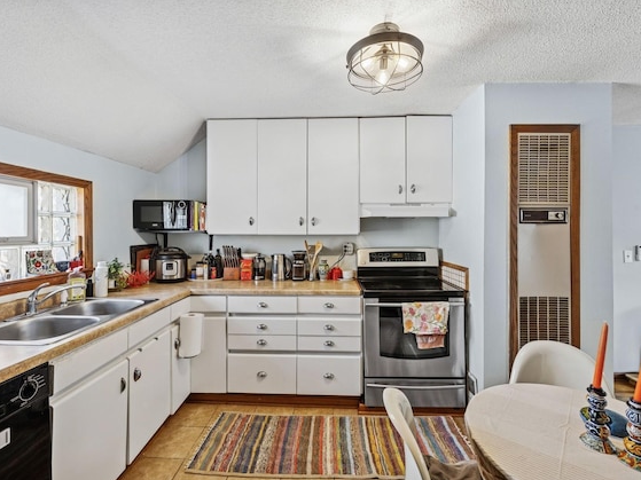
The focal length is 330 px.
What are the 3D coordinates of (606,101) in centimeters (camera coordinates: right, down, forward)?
(185, -90, 217)

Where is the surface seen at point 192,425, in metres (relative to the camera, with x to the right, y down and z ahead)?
(-0.89, 1.29, 2.31)

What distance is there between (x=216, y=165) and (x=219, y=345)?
1506 mm

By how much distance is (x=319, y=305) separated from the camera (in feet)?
8.37

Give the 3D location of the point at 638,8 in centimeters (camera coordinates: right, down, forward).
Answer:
(140, -102, 147)

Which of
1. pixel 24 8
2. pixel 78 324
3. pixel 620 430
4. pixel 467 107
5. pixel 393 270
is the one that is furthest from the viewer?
pixel 393 270

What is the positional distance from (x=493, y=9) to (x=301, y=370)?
8.04 ft

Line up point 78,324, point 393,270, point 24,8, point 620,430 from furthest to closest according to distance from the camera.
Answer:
1. point 393,270
2. point 78,324
3. point 24,8
4. point 620,430

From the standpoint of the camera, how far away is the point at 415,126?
2.80 meters

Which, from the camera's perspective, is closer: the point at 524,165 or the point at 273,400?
the point at 524,165

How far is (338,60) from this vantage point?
6.23 feet

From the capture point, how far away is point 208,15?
151 centimetres

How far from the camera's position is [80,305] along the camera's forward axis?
6.91 ft

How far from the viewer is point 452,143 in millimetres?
2777

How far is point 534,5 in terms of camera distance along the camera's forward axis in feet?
4.78

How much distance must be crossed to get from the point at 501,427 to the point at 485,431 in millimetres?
63

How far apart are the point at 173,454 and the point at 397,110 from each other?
2.88m

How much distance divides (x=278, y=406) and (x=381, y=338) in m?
0.95

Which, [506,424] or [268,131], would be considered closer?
[506,424]

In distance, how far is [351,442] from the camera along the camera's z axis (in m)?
2.11

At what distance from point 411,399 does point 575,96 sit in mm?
2341

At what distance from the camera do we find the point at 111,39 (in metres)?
1.67

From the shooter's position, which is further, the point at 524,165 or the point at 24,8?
the point at 524,165
